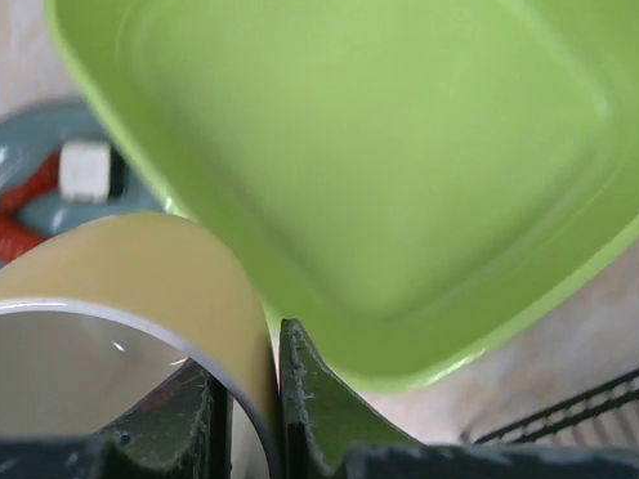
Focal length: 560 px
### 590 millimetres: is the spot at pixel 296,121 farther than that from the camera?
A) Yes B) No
B) No

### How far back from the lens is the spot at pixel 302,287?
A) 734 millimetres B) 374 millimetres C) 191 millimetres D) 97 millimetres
B) 374 millimetres

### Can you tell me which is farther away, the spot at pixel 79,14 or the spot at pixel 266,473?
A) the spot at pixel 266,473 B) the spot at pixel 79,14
B) the spot at pixel 79,14

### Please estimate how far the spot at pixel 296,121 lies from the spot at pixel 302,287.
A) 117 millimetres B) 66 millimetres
A) 117 millimetres

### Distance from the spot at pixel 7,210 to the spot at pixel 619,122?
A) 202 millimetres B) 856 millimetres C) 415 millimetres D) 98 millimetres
C) 415 millimetres

